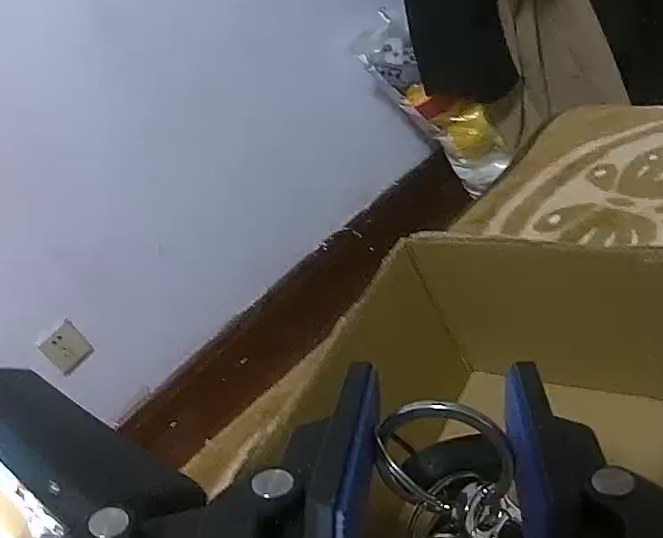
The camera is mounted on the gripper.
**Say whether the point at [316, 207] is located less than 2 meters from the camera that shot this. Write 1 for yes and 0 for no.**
1

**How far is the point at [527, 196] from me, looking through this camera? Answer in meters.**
It's roughly 0.469 meters from the lens.

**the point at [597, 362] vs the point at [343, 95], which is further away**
The point at [343, 95] lies farther out.

